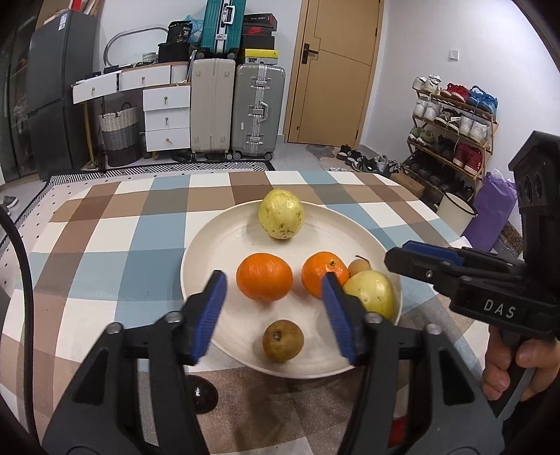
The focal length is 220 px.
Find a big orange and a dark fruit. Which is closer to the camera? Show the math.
Big orange: pixel (264, 277), depth ≈ 16.3 cm
Dark fruit: pixel (203, 396), depth ≈ 10.2 cm
Compare the depths: 10.2 < 16.3
Answer: dark fruit
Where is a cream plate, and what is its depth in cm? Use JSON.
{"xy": [210, 252], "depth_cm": 22.7}
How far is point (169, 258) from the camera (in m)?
0.23
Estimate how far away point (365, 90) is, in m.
2.40
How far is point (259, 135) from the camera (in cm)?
186.6
